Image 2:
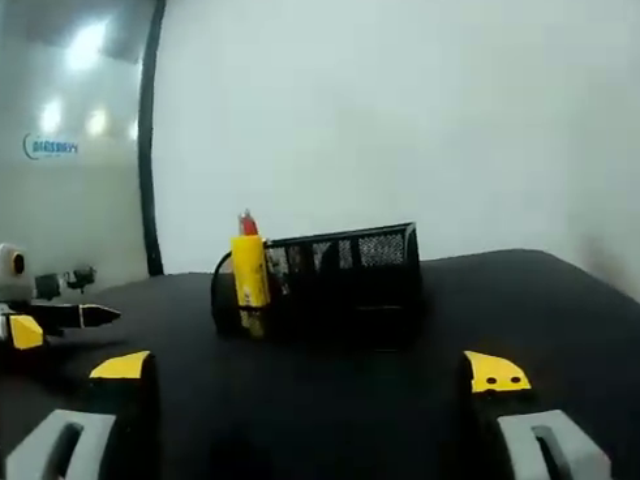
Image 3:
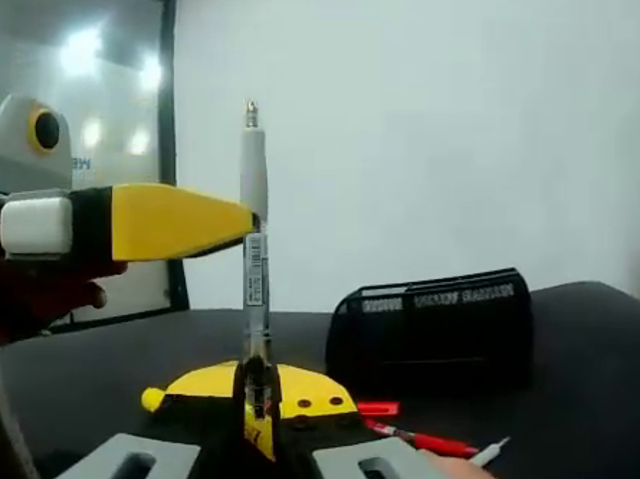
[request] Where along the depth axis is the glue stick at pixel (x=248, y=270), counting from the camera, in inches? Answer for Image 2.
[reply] 11.3in
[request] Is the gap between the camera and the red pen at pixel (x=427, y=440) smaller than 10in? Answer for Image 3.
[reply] Yes
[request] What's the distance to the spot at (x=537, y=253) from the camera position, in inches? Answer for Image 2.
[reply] 16.7in
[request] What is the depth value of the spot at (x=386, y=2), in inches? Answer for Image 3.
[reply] 25.0in
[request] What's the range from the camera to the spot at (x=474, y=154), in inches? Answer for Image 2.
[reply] 20.2in
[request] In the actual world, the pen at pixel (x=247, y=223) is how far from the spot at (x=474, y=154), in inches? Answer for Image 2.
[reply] 19.2in
